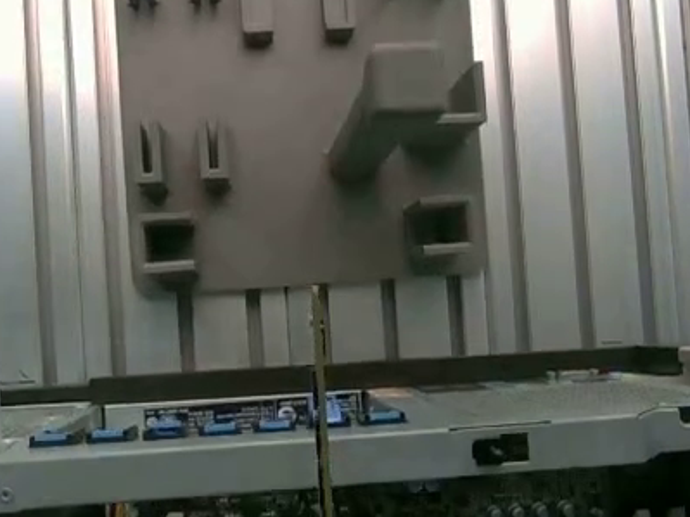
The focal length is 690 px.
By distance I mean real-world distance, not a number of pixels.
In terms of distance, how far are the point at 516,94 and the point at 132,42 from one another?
9.02 inches

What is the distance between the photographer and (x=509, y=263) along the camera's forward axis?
41.7 centimetres

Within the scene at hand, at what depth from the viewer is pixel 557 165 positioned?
428 mm

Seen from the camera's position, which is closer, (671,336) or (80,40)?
(80,40)

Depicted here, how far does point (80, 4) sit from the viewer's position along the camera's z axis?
0.400 metres

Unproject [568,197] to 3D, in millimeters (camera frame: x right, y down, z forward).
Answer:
(133, -36, 426)

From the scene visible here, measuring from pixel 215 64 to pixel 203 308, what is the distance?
0.141 metres

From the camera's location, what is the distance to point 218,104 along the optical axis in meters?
0.396

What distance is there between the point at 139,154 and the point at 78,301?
9.2 cm

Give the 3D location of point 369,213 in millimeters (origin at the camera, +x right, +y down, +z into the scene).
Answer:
(13, -26, 403)

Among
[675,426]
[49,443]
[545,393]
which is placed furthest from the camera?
[545,393]

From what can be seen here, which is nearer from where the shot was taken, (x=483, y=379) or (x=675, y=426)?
(x=675, y=426)

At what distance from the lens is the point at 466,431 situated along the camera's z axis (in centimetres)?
23.4

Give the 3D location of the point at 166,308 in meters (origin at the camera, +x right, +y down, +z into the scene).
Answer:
(-0.102, 0.029, 0.387)

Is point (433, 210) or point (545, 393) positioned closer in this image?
point (545, 393)

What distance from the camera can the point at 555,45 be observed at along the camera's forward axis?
0.436 meters

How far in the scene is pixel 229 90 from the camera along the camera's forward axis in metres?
0.398

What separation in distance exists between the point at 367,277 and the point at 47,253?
7.26 inches

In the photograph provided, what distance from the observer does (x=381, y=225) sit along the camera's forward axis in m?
0.403

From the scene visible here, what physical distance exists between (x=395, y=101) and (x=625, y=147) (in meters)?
0.226

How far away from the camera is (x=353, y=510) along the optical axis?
0.372 m

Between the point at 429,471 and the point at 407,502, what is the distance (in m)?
0.159

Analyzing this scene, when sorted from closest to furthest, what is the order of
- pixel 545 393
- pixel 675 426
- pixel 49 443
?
1. pixel 49 443
2. pixel 675 426
3. pixel 545 393
